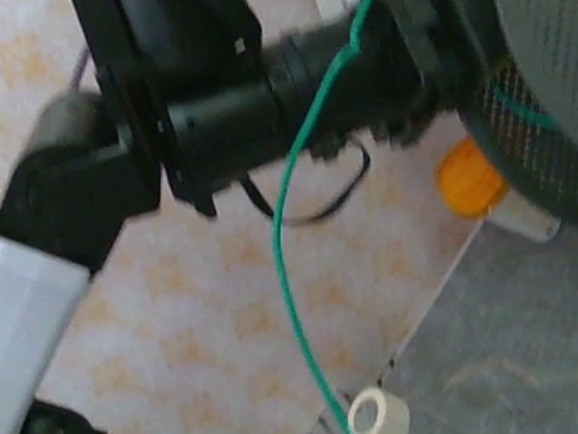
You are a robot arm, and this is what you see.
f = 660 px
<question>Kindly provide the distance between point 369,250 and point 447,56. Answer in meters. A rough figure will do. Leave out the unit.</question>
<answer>0.54</answer>
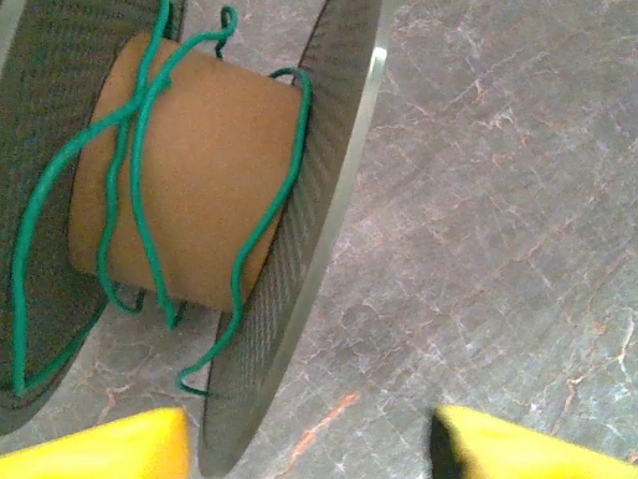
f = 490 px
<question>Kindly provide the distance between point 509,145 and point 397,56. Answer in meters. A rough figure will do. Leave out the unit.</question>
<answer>0.10</answer>
